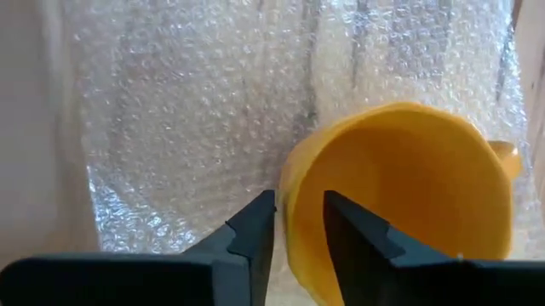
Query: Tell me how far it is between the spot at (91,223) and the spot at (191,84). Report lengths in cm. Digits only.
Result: 11.7
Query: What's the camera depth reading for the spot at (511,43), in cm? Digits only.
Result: 20.3
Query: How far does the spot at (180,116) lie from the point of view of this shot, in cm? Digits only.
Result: 18.7
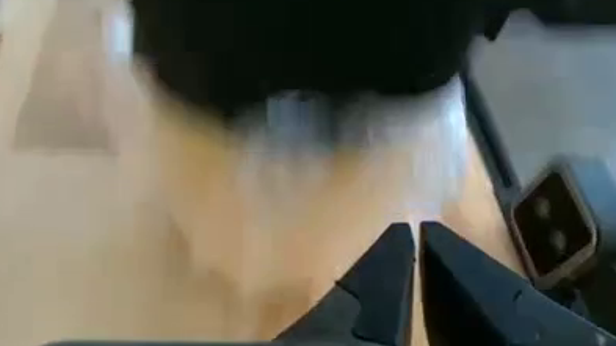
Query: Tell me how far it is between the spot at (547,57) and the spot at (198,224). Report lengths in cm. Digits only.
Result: 165.9
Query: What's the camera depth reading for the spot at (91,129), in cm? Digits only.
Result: 24.9
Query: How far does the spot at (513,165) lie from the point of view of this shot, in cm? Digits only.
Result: 27.6
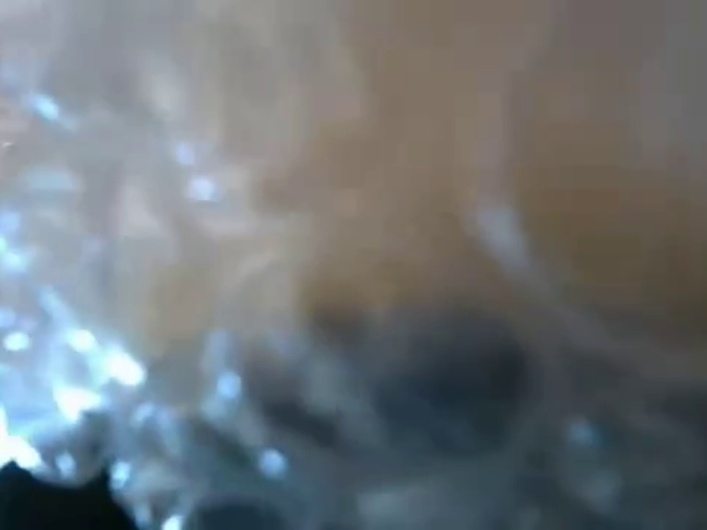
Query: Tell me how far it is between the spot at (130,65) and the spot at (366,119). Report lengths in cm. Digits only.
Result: 7.3
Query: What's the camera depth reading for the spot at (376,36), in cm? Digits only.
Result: 12.2
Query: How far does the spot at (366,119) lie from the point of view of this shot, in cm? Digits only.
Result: 13.4
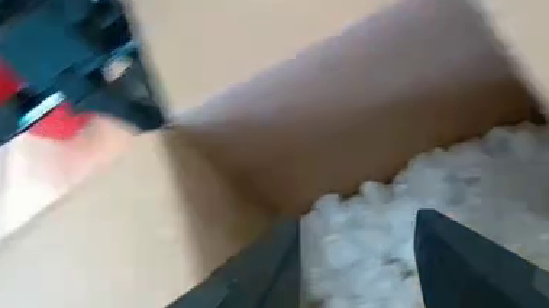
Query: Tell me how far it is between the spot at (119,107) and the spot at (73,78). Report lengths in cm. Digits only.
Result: 3.9
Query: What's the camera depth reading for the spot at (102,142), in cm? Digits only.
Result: 57.8
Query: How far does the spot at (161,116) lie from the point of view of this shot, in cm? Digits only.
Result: 34.2
